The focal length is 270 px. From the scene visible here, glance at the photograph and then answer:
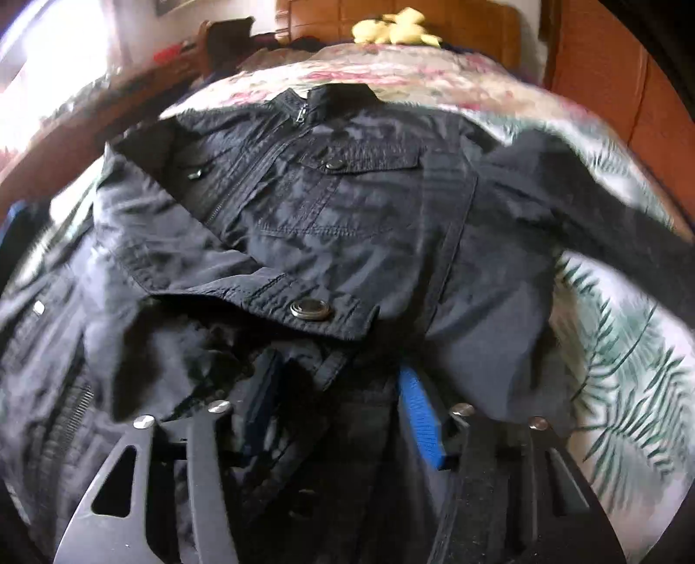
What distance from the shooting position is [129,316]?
0.11 m

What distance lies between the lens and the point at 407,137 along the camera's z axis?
24.8 cm

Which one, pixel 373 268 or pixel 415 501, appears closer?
pixel 415 501

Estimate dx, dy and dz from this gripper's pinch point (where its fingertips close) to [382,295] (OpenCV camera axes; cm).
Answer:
(2.0, -3.3, 0.5)

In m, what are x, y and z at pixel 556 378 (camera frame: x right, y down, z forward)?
(0.098, 0.041, 0.087)

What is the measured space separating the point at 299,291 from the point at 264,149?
0.23m

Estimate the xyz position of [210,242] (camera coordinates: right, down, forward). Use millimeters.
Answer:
(-86, -30, 161)

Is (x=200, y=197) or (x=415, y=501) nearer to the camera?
(x=415, y=501)

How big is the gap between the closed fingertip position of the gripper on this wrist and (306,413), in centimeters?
3.8

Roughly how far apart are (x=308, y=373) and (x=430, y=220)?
12.3 centimetres

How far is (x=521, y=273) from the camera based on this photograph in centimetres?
12.6

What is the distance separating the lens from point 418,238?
156 mm

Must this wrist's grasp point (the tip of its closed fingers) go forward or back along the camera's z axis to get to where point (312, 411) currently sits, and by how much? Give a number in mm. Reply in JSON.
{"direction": "back", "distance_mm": 31}

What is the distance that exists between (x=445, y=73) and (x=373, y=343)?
3.309ft

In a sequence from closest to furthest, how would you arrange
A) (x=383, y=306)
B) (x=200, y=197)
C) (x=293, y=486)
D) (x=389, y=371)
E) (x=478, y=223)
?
(x=293, y=486) < (x=389, y=371) < (x=383, y=306) < (x=478, y=223) < (x=200, y=197)

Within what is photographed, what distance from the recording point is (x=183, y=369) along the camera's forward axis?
10.3cm

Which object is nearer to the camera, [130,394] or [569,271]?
[130,394]

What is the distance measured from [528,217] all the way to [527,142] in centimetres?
10.5

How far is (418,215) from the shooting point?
0.559 ft

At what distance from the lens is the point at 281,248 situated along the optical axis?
165 mm

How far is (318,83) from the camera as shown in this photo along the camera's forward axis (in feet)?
1.76

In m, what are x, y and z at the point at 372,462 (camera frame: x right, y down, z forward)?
(0.012, 0.067, 0.087)

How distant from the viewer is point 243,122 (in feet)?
1.07

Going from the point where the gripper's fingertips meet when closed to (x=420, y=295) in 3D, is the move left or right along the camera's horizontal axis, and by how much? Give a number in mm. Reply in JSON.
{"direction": "right", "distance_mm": 39}

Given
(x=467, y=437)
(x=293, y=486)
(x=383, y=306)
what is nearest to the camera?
(x=467, y=437)

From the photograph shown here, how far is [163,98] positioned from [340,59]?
1003 mm

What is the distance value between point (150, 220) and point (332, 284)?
0.15 m
